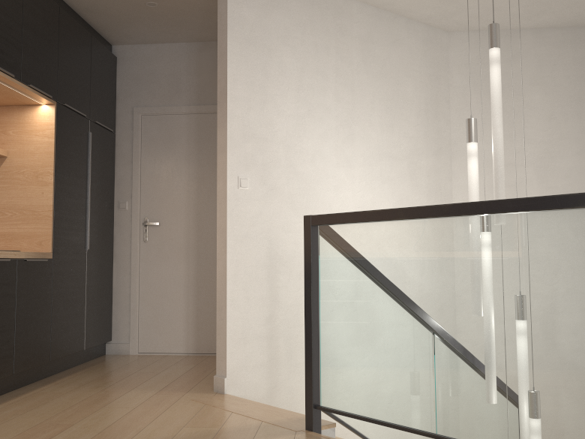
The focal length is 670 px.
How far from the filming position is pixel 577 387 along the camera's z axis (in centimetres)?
219

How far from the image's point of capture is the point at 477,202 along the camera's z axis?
247 centimetres

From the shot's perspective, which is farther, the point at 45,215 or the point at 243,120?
the point at 45,215

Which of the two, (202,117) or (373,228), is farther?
(202,117)

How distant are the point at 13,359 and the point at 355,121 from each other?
2.77 metres

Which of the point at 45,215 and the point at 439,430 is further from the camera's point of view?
the point at 45,215

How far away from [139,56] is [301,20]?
6.28 ft

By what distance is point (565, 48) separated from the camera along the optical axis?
5513 mm

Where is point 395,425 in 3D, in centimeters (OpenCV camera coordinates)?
(42, 84, 275)

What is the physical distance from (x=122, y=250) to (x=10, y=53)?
220 centimetres

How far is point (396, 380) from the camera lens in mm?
2764

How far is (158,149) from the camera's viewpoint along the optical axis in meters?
5.73

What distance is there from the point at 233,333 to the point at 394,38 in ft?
8.63

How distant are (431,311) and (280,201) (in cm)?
185

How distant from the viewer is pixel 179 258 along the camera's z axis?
5.66 m

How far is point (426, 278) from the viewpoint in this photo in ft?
8.74

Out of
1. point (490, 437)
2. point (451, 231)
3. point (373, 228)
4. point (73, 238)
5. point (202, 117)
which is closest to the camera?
point (490, 437)

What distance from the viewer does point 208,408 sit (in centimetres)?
358

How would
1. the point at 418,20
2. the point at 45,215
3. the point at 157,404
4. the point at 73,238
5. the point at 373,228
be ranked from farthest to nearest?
the point at 418,20 → the point at 73,238 → the point at 45,215 → the point at 157,404 → the point at 373,228

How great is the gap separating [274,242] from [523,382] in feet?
7.12

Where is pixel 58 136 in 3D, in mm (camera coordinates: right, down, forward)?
(-1640, -579, 4605)

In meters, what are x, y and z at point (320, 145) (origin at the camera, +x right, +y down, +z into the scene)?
(0.19, -0.51, 4.57)

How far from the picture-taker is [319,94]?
4.59 metres
